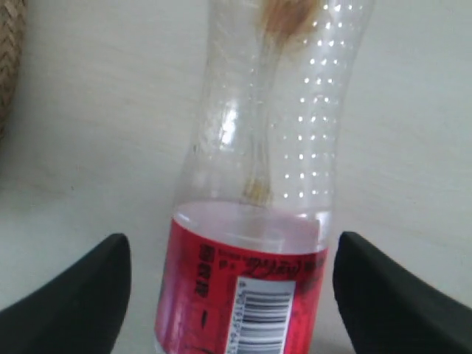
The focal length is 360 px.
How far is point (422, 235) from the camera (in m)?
0.16
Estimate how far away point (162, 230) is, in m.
0.18
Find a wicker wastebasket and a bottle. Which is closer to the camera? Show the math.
Wicker wastebasket: at (17, 18), depth ≈ 17.0 cm
Bottle: at (248, 245), depth ≈ 11.5 cm
Comparison: 11.5 < 17.0
Closer: bottle
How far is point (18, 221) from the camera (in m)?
0.20
